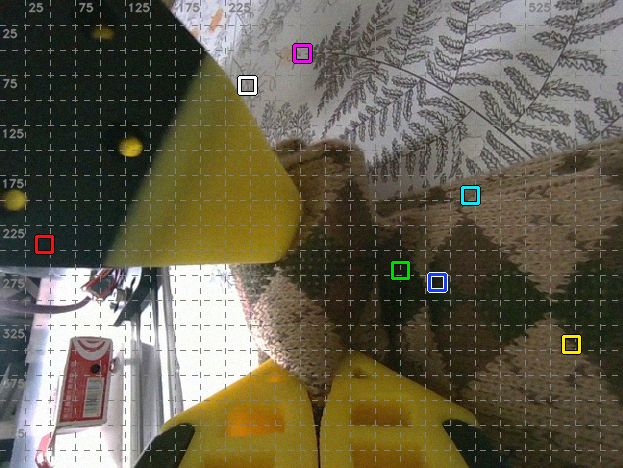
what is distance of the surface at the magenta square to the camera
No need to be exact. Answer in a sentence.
I'd say 7 inches.
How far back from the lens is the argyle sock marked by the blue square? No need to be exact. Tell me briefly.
About 4 inches from the camera.
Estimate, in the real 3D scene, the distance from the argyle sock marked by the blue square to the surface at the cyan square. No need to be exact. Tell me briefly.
About 1 inch apart.
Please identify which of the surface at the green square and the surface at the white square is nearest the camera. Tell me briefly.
The surface at the green square.
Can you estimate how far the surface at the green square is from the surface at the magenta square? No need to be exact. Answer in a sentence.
I'd say 5 inches.
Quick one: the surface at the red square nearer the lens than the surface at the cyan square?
Yes
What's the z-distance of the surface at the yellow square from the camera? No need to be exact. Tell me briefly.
About 3 inches from the camera.
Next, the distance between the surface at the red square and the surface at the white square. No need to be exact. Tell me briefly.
Straight line: 8 inches.
